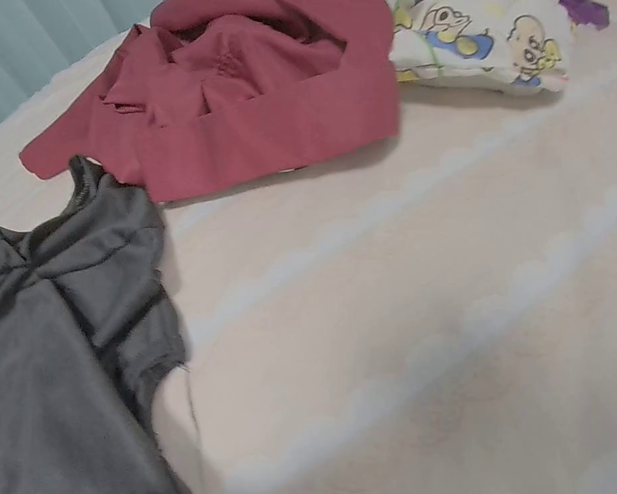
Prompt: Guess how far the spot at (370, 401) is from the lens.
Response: ~12.0 centimeters

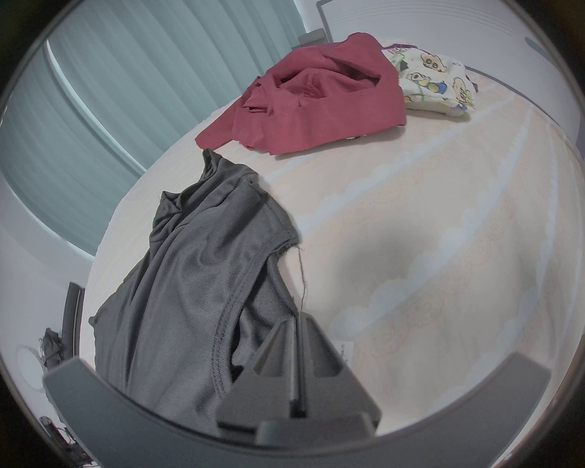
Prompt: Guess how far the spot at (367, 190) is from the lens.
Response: ~11.3 centimeters

